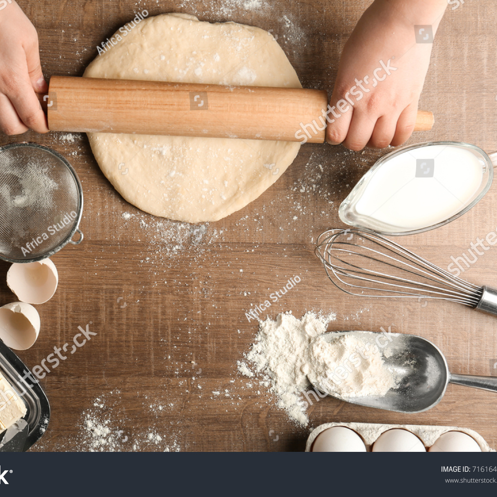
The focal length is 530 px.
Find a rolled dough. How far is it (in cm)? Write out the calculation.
Position in the image: (187, 158)
Endpoints: (189, 220), (195, 17)
Size in pixels = sqrt((195 - 189)^2 + (220 - 17)^2) = 203 px
Physical size ≈ 17.4 cm
Depth = focal length * physical size / size in pixels = 530 * 17.4 / 203 = 45.4 cm
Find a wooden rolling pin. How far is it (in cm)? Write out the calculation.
Position in the image: (191, 108)
Endpoints: (44, 103), (432, 122)
Size in pixels = sqrt((432 - 44)^2 + (122 - 103)^2) = 388 px
Physical size ≈ 30.8 cm
Depth = focal length * physical size / size in pixels = 530 * 30.8 / 388 = 42.1 cm
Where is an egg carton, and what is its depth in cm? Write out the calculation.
Position in the image: (379, 429)
Endpoints: (314, 430), (494, 449)
Size in pixels = sqrt((494 - 314)^2 + (449 - 430)^2) = 181 px
Physical size ≈ 15.8 cm
Depth = focal length * physical size / size in pixels = 530 * 15.8 / 181 = 46.3 cm
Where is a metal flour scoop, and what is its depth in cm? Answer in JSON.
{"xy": [418, 373], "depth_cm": 46.5}
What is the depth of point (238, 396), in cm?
47.3
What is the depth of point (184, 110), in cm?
42.0
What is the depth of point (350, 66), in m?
0.429
